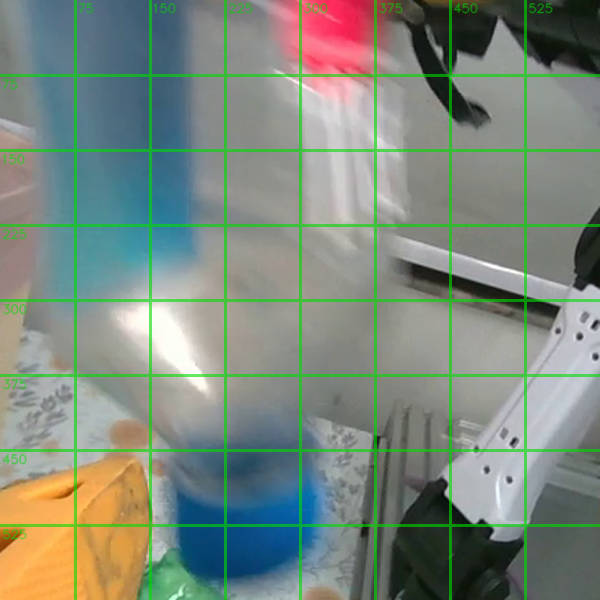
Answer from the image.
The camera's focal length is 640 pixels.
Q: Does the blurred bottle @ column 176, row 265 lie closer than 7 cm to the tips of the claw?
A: yes
